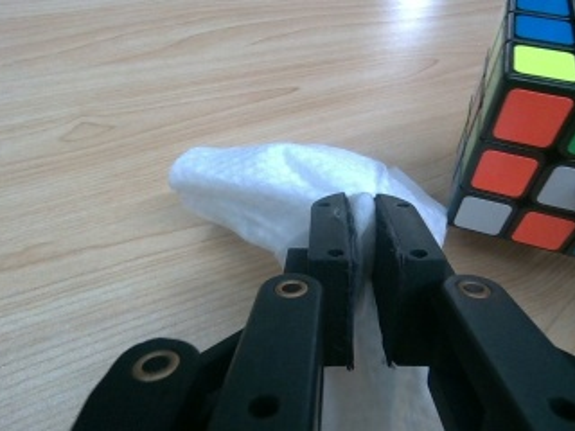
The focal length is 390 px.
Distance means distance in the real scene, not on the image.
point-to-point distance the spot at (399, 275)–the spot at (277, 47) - 7.7 inches
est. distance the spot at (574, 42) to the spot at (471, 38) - 7.5 inches
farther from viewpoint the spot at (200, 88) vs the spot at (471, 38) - the spot at (471, 38)
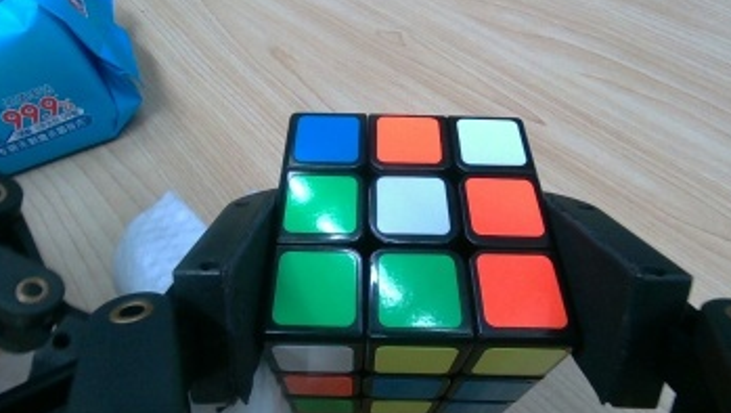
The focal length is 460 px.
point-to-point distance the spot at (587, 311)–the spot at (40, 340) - 3.8 inches
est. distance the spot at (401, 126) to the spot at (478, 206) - 1.0 inches
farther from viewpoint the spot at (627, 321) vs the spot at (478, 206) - the spot at (478, 206)
